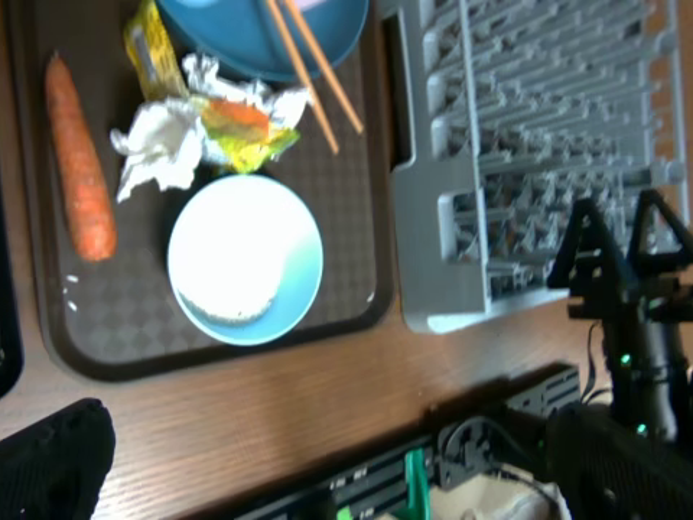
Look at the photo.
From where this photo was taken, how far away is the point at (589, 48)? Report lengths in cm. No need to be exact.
Approx. 66 cm.
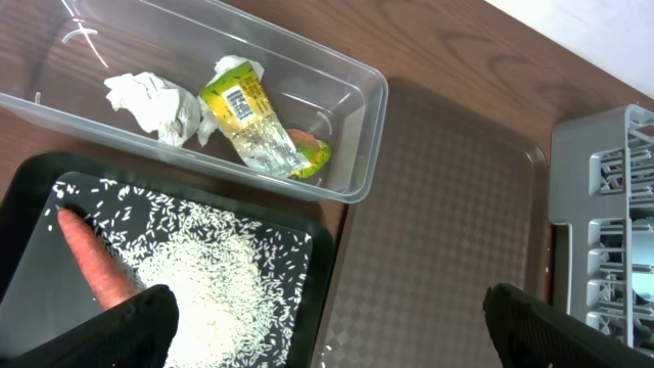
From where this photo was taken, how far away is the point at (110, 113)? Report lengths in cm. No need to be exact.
Approx. 32 cm.
